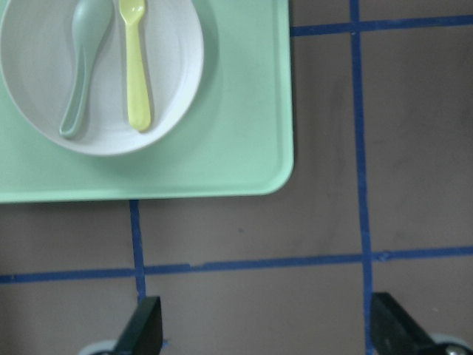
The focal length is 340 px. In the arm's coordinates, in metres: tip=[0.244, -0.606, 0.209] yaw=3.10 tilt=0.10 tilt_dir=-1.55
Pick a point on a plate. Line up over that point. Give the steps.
Plate: pixel (37, 49)
Going straight down, the gripper lands at: (252, 232)
Error right in the picture ≈ -0.217 m
Error up in the picture ≈ 0.194 m
Picture right, in the arm's axes = (cos(yaw), sin(yaw)) = (cos(3.10), sin(3.10)) = (-0.999, 0.042)
Picture up, in the arm's axes = (-sin(yaw), cos(yaw)) = (-0.042, -0.999)
Move = error right * picture right + error up * picture up = -0.217 * (-0.999, 0.042) + 0.194 * (-0.042, -0.999) = (0.209, -0.203) m
Goal = tip + move = (0.244, -0.606) + (0.209, -0.203) = (0.453, -0.809) m
Distance to move = sqrt(0.209^2 + (-0.203)^2) = 0.291 m
Lined up before the move (within 0.02 m)? 0.291 >= 0.02, so no
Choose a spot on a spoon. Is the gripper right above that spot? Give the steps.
Spoon: pixel (92, 14)
Going straight down, the gripper lands at: (252, 232)
Error right in the picture ≈ -0.154 m
Error up in the picture ≈ 0.224 m
Picture right, in the arm's axes = (cos(yaw), sin(yaw)) = (cos(3.10), sin(3.10)) = (-0.999, 0.042)
Picture up, in the arm's axes = (-sin(yaw), cos(yaw)) = (-0.042, -0.999)
Move = error right * picture right + error up * picture up = -0.154 * (-0.999, 0.042) + 0.224 * (-0.042, -0.999) = (0.144, -0.230) m
Goal = tip + move = (0.244, -0.606) + (0.144, -0.230) = (0.388, -0.836) m
Distance to move = sqrt(0.144^2 + (-0.230)^2) = 0.271 m
Lined up (within 0.02 m)? 0.271 >= 0.02, so no
